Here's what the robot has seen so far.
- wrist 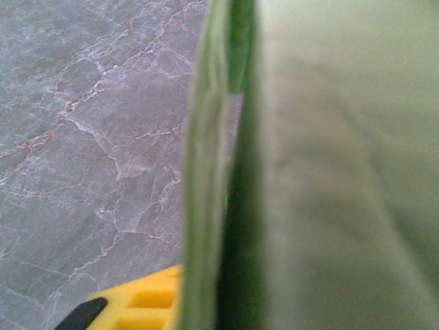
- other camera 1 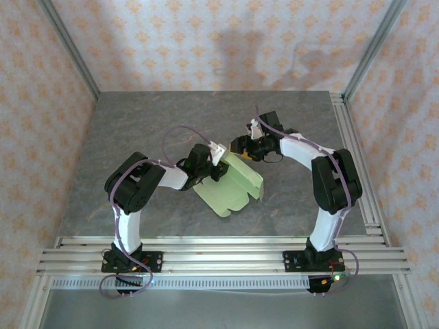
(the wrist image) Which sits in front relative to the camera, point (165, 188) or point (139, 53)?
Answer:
point (165, 188)
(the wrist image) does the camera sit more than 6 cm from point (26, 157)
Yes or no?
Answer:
yes
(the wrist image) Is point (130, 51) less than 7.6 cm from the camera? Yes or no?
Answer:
no
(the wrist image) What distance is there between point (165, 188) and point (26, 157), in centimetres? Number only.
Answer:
5.9
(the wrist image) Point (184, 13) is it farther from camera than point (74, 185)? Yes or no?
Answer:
yes
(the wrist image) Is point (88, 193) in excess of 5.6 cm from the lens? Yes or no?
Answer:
yes
